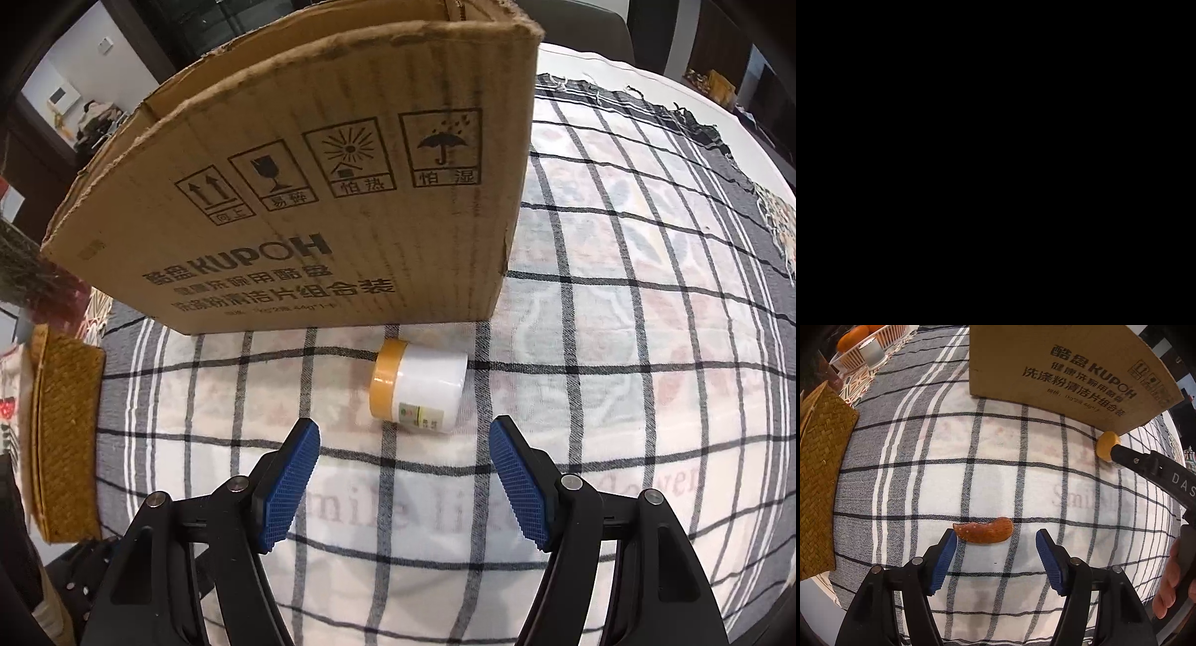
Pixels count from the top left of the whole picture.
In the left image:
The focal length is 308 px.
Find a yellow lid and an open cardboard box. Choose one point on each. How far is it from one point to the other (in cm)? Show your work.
Yellow lid: at (385, 380), depth ≈ 13.0 cm
Open cardboard box: at (317, 208), depth ≈ 7.9 cm
Gap across the image ≈ 5.7 cm
Depth gap = 13.0 - 7.9 = 5.1 cm
Total distance = √(gap across the image² + depth gap²) = √(5.7² + 5.1²) = 7.6 cm
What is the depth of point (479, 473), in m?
0.147
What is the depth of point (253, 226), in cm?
8.4
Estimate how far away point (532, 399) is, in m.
0.154
